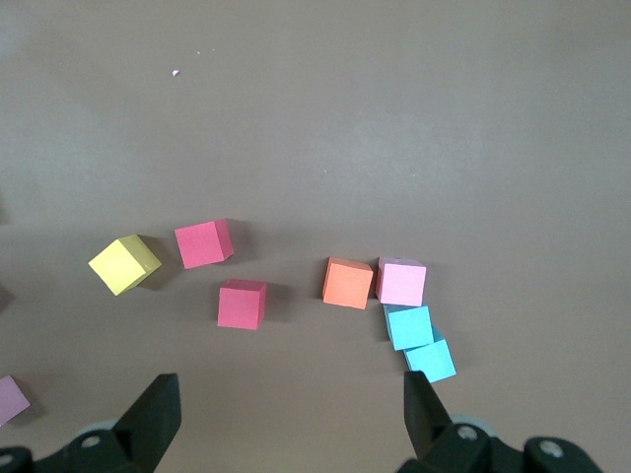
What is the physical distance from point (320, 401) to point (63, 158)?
0.571m

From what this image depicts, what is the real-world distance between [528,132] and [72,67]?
0.704 meters

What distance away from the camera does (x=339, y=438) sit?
64.3 centimetres

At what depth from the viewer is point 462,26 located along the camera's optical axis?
559 millimetres

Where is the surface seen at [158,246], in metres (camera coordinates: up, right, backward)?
(-0.014, -0.256, -0.611)

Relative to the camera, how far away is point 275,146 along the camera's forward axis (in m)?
0.587

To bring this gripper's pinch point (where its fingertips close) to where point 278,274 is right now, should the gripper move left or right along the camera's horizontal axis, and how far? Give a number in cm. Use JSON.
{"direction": "left", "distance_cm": 5.2}

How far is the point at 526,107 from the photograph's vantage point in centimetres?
57.0

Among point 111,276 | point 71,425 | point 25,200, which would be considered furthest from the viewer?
point 71,425

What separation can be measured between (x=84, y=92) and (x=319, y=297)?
486mm

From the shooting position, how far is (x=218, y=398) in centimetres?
64.0

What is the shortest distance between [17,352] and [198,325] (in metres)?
0.313

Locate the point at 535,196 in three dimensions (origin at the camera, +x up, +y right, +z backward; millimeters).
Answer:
(64, 337, -585)

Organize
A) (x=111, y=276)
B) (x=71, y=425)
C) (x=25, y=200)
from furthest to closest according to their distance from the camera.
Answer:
(x=71, y=425) > (x=25, y=200) > (x=111, y=276)

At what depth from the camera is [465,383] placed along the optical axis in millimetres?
625

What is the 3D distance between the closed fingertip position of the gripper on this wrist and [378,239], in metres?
0.453

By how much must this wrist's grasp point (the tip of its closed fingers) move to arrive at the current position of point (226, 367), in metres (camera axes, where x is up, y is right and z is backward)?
(-0.155, -0.141, -0.469)

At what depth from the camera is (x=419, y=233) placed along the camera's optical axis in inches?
23.52

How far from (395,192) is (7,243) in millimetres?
630

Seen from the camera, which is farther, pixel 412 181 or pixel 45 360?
pixel 45 360

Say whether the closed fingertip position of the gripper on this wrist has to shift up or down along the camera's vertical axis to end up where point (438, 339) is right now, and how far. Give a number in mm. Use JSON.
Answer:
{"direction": "down", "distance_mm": 91}

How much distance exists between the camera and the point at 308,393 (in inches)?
24.99

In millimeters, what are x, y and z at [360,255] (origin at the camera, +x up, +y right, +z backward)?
(-28, 67, -605)

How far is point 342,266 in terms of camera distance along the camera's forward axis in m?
0.548

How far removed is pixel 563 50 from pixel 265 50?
44.2 centimetres

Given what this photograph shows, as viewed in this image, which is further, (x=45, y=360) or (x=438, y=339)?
(x=45, y=360)

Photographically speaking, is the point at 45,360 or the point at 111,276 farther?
the point at 45,360
